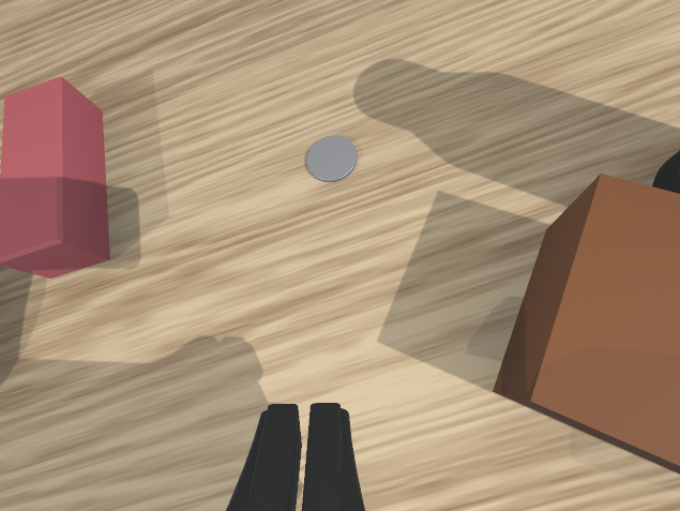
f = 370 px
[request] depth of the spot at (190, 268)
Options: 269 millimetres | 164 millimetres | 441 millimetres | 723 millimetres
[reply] 164 millimetres
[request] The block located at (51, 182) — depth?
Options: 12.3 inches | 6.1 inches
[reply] 6.1 inches
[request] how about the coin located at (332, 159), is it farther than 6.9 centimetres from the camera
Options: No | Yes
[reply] Yes
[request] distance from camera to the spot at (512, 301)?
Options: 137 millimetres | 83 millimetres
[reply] 137 millimetres
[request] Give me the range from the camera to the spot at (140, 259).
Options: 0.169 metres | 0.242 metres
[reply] 0.169 metres
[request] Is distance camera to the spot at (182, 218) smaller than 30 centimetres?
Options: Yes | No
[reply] Yes
